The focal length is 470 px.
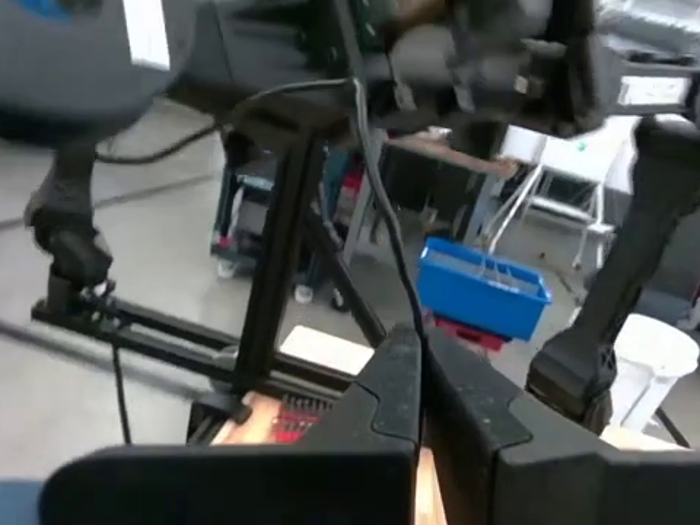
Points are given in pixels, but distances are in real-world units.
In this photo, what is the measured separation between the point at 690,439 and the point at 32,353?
9.390 ft

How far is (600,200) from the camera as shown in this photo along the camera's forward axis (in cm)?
432.9

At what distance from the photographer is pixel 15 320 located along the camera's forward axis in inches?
69.38

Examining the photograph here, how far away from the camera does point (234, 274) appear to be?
2.58 meters

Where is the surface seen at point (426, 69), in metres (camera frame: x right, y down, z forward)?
(0.032, -0.081, 0.197)

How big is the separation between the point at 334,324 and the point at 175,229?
1277 millimetres

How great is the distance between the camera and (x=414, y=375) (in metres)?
0.08

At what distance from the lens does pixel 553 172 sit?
14.759 feet

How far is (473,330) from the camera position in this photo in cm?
198.9

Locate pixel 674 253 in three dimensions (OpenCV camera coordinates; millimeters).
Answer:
(1813, -54, 2513)

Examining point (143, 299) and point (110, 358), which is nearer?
point (110, 358)

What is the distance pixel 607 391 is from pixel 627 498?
1.756ft

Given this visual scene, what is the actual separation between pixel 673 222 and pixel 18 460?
153.1cm

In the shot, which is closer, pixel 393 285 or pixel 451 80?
pixel 451 80

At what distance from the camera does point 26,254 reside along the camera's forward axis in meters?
2.23

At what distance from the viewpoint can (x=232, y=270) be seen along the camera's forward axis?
101.48 inches

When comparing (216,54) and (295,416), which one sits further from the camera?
(295,416)

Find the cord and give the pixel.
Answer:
[407, 280]
